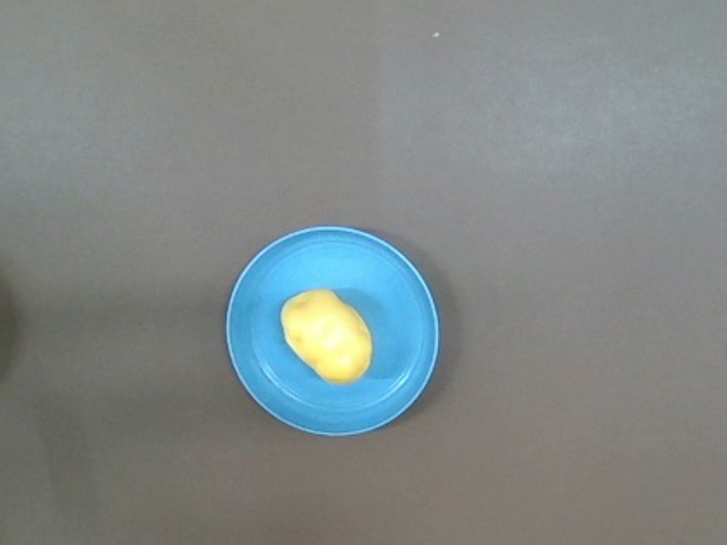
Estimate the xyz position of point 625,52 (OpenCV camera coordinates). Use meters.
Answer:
(0.228, -0.192, 0.574)

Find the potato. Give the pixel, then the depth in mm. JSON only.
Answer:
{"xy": [328, 336], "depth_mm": 580}

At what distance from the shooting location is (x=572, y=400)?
2.021 ft

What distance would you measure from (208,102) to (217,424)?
1.004 ft

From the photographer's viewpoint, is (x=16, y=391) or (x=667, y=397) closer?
(x=667, y=397)

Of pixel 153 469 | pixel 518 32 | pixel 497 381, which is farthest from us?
pixel 153 469

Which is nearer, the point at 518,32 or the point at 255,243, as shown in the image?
the point at 518,32

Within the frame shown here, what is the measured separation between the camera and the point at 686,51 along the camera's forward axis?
1.857ft

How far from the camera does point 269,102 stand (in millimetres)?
627

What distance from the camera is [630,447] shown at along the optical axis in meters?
0.612

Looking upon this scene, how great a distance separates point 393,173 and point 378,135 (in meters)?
0.036

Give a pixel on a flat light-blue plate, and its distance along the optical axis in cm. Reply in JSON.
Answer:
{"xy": [398, 360], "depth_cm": 62.7}

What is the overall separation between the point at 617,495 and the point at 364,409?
0.262m

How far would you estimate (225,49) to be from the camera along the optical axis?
2.057 feet

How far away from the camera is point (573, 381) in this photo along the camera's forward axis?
0.614 m

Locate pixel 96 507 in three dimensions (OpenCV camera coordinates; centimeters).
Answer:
(-27.3, 24.3, 70.2)

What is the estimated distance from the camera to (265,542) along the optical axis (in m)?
0.680

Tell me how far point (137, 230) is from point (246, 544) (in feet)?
1.084

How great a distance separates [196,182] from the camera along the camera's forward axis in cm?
64.6
